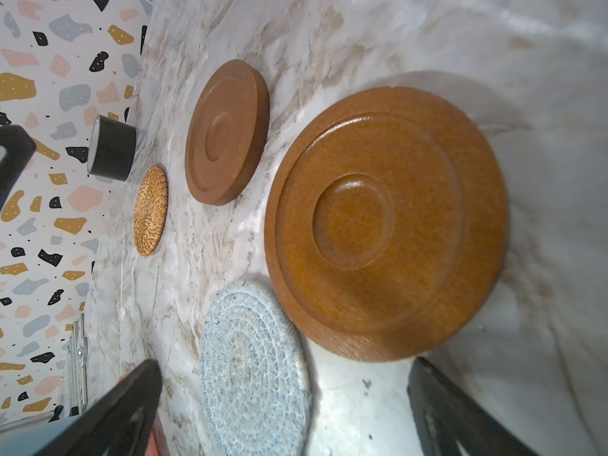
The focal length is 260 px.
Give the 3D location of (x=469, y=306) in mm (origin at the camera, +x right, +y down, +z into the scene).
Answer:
(51, 23, 84)

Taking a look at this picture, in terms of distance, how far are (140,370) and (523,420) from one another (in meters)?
0.119

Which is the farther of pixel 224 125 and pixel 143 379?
pixel 224 125

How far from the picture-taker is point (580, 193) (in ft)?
0.261

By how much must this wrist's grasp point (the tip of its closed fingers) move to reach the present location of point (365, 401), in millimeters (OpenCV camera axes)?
(34, 20, 19)

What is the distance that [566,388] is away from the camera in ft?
0.251

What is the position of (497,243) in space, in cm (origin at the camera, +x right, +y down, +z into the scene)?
(5.7, 0.4, 8.1)

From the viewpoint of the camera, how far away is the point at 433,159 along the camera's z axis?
0.095m

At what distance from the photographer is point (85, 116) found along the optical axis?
0.476 m

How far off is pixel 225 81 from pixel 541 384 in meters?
0.237

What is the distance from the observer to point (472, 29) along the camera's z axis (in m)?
0.102

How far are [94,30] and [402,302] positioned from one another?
653 mm

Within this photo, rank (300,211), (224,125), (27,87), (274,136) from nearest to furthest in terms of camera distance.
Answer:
(300,211)
(274,136)
(224,125)
(27,87)

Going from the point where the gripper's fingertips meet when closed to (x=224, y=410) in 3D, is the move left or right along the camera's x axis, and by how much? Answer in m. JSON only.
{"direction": "left", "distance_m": 0.044}

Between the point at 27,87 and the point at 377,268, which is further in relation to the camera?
the point at 27,87

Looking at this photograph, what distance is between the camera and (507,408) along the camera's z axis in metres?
0.084

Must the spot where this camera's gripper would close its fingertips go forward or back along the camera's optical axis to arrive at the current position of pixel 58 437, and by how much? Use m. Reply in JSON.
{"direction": "back", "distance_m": 0.037}

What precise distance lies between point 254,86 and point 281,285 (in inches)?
5.03

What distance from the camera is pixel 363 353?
0.104 m

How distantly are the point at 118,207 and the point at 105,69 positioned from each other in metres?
0.266

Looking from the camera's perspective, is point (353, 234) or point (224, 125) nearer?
point (353, 234)

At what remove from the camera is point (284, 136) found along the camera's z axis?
0.165m

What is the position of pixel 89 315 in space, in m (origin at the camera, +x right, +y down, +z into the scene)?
(-0.454, 0.172, 0.506)

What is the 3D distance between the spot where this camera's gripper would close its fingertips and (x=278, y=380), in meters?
0.052

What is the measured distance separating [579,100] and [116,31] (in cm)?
65.8

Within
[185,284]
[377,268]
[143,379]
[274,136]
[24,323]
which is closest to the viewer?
[143,379]

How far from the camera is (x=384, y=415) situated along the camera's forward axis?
0.352 ft
